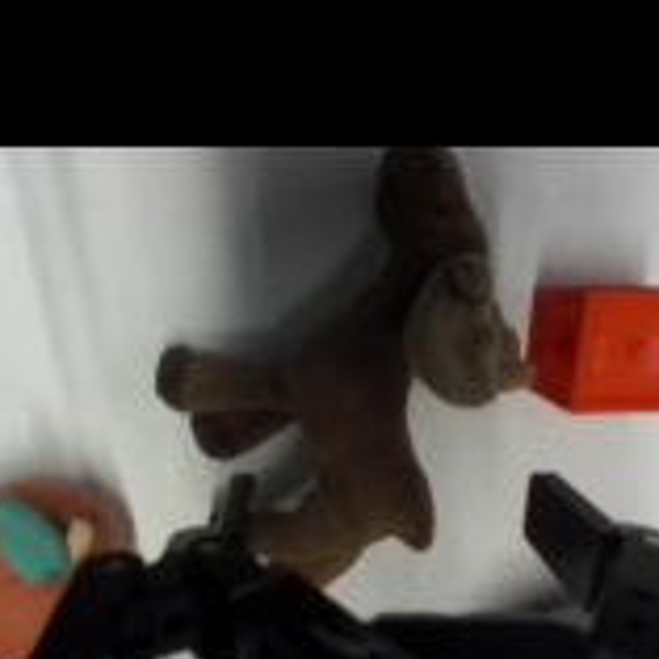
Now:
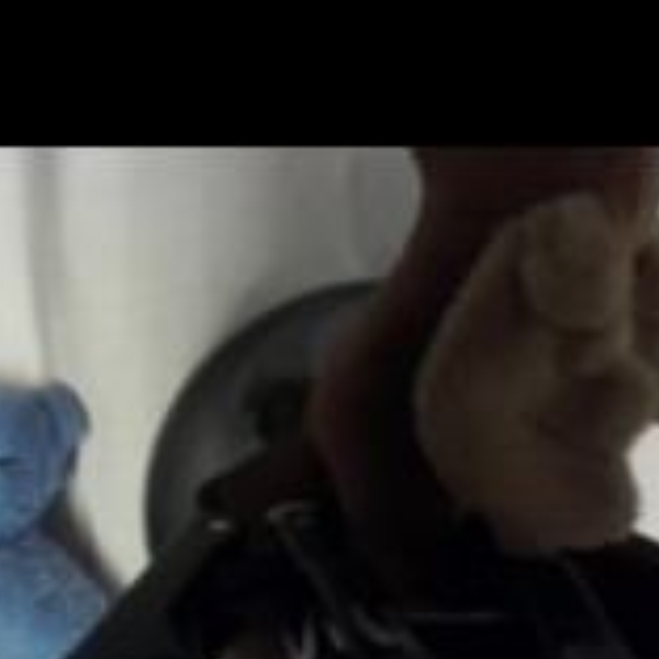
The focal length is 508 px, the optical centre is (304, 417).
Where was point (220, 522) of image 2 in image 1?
on the gripper
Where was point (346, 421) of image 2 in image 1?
moved
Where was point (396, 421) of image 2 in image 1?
moved
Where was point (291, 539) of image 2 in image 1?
on the gripper
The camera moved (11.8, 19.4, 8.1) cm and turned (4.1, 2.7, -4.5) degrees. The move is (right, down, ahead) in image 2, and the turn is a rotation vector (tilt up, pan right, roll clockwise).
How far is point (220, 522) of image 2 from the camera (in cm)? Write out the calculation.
Match in image 1: it moves with the camera, so can't triangulate
Estimated depth: about 11.3 cm
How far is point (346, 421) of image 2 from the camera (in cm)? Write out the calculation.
Match in image 1: it moved, so can't triangulate
Estimated depth: about 11.3 cm
